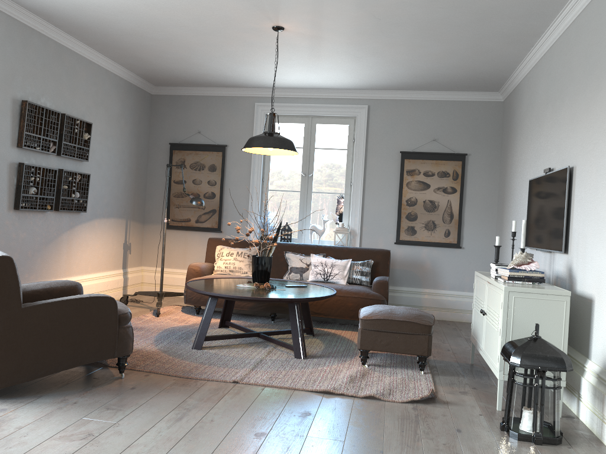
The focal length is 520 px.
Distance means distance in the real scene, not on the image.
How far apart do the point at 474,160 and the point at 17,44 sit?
4.91 meters

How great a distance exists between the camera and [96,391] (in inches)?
122

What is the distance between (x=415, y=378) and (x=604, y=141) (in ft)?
6.43

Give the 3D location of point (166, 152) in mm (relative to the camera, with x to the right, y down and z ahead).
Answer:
(-1804, -937, 6942)

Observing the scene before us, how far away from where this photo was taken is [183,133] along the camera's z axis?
690 centimetres

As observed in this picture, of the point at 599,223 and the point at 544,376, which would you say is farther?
the point at 599,223

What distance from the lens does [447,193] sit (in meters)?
6.29

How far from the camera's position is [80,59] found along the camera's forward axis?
17.7 feet

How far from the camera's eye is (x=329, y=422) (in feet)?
9.26

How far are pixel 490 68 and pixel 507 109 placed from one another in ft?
2.86

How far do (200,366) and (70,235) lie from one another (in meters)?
2.55

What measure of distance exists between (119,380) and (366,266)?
3078 millimetres

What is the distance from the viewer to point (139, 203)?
6.84 metres

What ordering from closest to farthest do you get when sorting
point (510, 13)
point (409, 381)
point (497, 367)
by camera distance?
point (497, 367) → point (409, 381) → point (510, 13)

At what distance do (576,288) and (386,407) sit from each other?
1486 mm

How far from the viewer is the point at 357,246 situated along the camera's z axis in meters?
6.47

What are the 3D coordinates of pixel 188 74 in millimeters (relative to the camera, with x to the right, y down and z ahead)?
(-1353, -1768, 6203)

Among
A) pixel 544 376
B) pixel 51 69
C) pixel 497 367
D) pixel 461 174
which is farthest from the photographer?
pixel 461 174

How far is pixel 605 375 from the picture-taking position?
2864mm

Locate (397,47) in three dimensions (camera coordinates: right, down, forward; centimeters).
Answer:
(88, -163, 485)

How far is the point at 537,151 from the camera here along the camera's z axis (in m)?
4.61

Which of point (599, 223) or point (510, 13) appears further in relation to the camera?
point (510, 13)

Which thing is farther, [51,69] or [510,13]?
[51,69]
